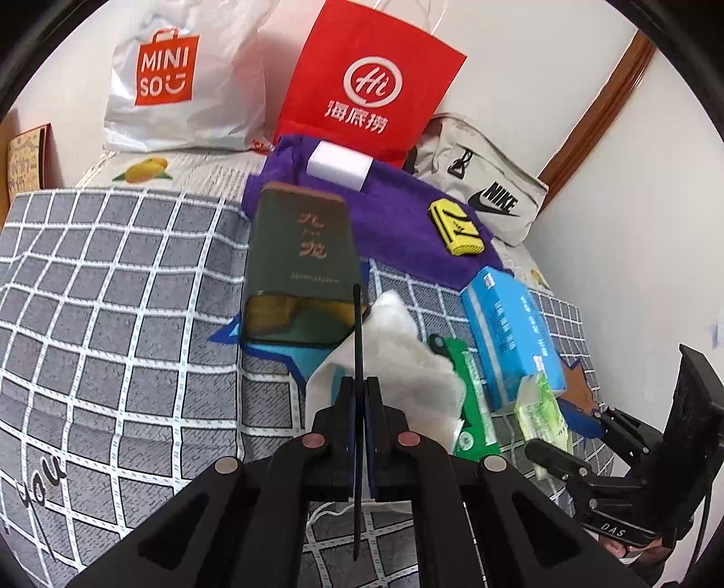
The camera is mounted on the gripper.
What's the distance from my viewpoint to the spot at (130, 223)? ~7.1 inches
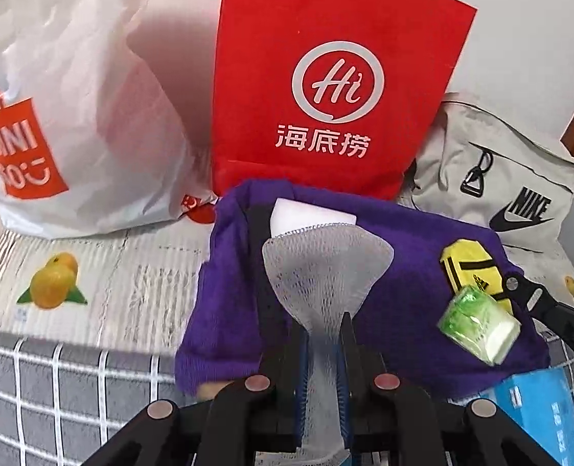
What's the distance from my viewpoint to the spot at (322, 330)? ~5.1 inches
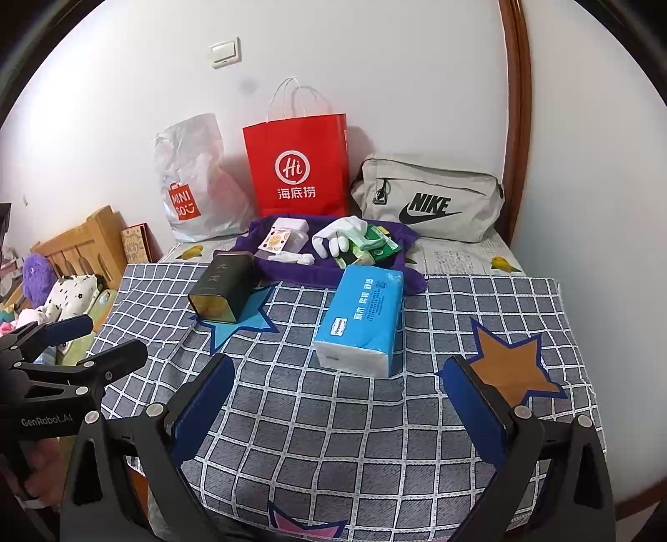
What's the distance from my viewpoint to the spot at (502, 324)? ~13.6 inches
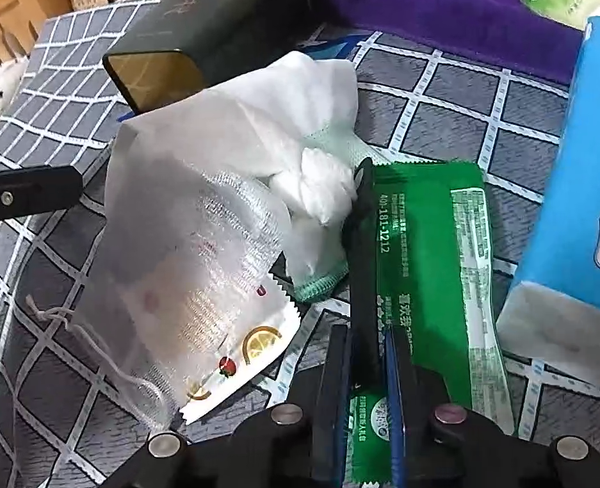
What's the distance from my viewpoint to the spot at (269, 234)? ~5.4 inches
